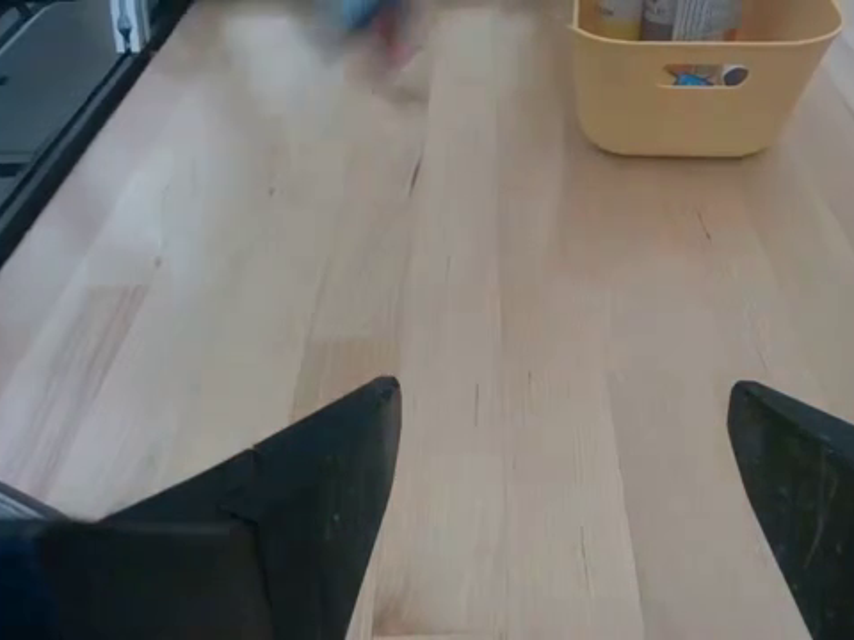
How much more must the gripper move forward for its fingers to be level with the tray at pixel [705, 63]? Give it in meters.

Around 0.230 m forward.

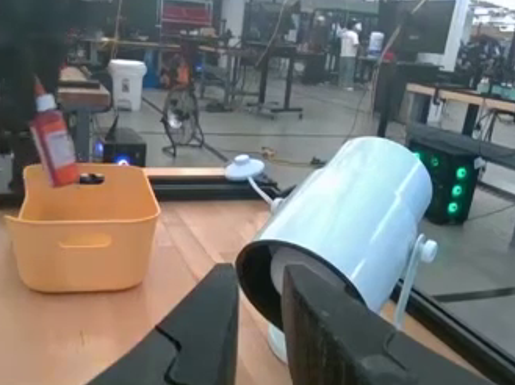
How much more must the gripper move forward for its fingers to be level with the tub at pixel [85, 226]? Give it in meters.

Around 0.315 m forward.

